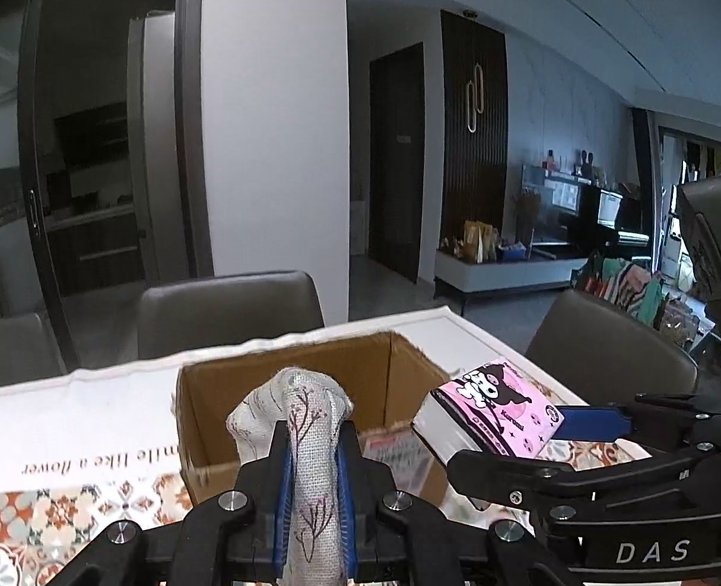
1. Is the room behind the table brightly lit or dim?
The room behind the table looks fairly dim.
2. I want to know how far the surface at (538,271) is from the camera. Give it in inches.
106.8 inches
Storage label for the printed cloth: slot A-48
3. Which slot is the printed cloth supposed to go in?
The printed cloth should go in slot A-48.
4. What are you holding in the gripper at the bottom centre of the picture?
It is a piece of pale cloth printed with thin branch-like sprigs.
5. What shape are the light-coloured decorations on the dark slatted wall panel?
Elongated ovals
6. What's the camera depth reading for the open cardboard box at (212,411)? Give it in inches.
13.3 inches
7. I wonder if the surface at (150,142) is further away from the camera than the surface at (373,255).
No
